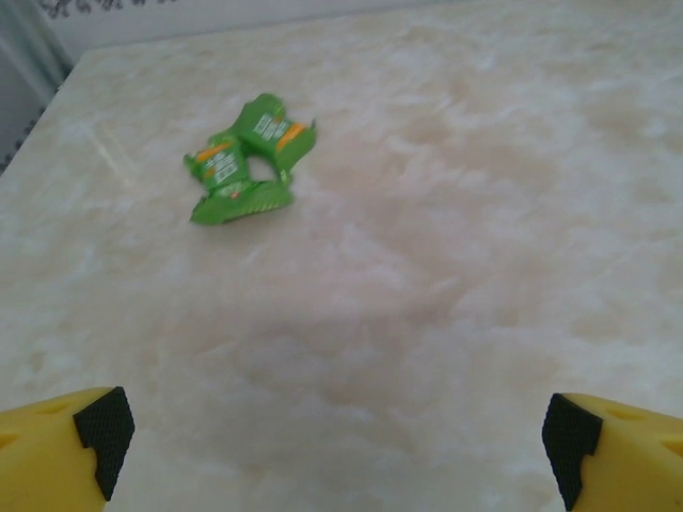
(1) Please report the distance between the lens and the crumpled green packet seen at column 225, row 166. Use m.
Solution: 0.287 m
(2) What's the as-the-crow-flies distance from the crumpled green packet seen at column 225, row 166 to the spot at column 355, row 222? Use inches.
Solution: 3.9 in
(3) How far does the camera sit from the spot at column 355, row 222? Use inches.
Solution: 10.6 in
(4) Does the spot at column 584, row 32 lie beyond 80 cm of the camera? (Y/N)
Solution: N
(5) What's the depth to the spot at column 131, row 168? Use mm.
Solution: 332 mm
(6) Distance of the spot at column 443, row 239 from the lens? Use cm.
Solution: 25.2 cm
